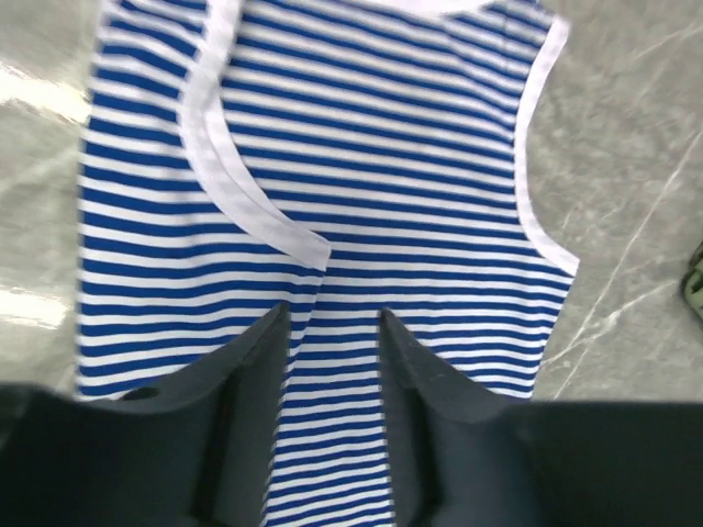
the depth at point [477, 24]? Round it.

Approx. 24 cm.

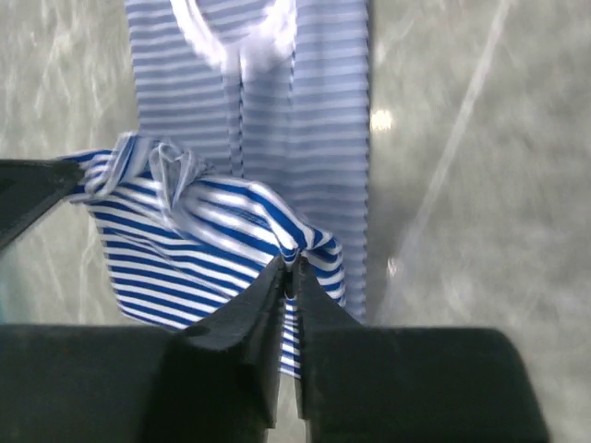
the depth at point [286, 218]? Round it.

Approx. 18 cm.

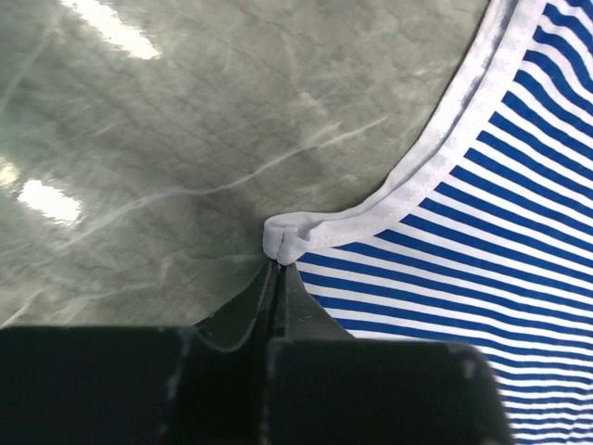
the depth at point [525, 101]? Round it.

Approx. 16 cm.

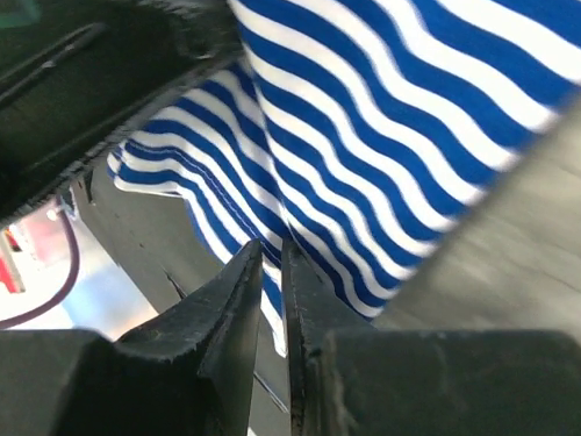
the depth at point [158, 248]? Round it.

Approx. 25 cm.

